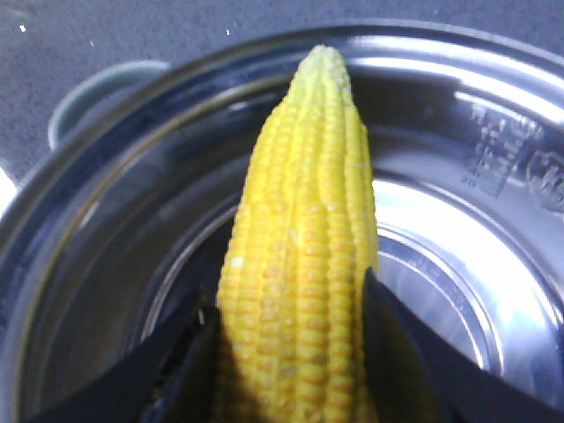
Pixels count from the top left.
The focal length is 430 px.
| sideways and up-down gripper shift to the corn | right by 0.003 metres, up by 0.025 metres |
